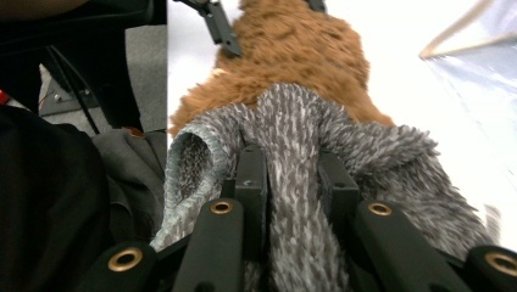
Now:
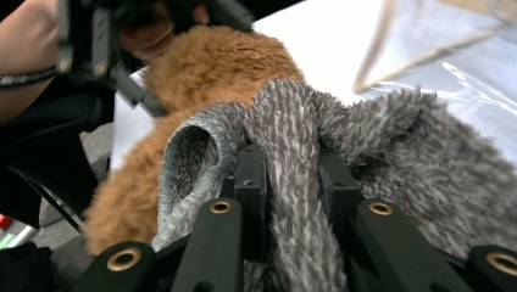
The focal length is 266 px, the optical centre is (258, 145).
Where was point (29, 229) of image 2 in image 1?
hidden
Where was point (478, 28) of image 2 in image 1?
out of view
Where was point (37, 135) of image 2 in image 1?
[90, 18]
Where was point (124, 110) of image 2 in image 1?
[178, 14]
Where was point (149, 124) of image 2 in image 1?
[206, 36]
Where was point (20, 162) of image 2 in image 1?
[66, 42]
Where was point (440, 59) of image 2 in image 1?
[513, 44]
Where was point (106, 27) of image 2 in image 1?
out of view
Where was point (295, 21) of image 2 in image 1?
out of view
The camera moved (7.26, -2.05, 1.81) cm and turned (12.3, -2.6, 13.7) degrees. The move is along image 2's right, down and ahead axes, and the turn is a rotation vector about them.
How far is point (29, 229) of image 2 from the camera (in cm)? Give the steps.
Same point in image 1: hidden, so can't triangulate
Estimated depth ≈ 121.9 cm
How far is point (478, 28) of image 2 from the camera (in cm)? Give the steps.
Same point in image 1: out of view, so can't triangulate
Estimated depth ≈ 32.0 cm
